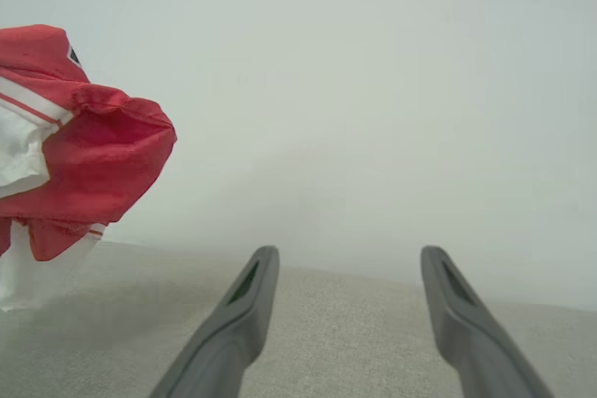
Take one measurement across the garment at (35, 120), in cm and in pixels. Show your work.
Physical span ~ 17.5 cm
Edge pixels: (26, 26), (49, 260)
Apparent span = sqrt((49 - 26)**2 + (260 - 26)**2) = 235 px
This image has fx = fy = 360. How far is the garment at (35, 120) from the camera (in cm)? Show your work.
Depth = focal length * physical span / apparent span = 360 * 17.5 / 235 = 26.8 cm
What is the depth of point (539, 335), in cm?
37.1
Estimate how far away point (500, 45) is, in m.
0.48
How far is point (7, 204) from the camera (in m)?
0.25
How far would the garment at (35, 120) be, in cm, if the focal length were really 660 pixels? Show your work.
Depth = focal length * physical span / apparent span = 660 * 17.5 / 235 = 49.1 cm
